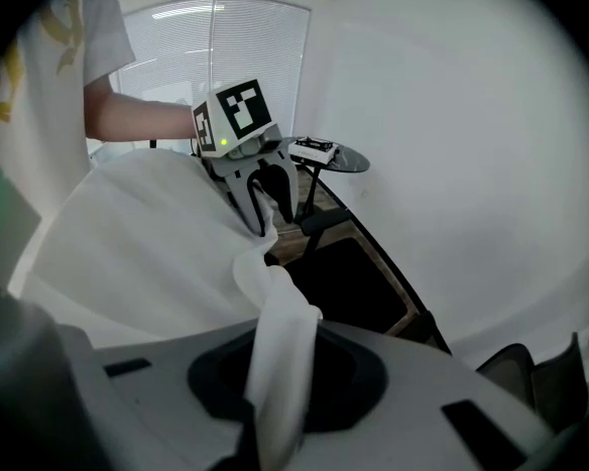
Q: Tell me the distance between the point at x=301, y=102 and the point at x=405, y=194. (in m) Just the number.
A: 1.790
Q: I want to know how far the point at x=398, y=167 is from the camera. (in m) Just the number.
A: 1.080
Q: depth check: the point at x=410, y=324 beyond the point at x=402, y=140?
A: no
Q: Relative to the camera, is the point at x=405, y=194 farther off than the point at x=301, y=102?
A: no
